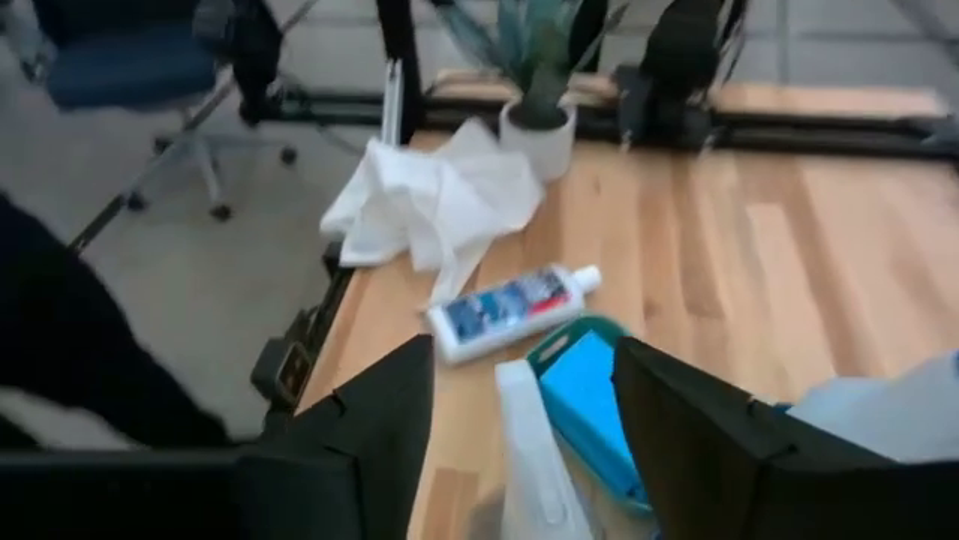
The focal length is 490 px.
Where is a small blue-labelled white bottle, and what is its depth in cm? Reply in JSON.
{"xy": [490, 317], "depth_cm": 47.1}
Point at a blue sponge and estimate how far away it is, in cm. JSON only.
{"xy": [574, 381], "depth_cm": 38.5}
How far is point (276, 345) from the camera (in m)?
0.434
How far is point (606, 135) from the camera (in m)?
0.688
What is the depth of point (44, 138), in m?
2.331
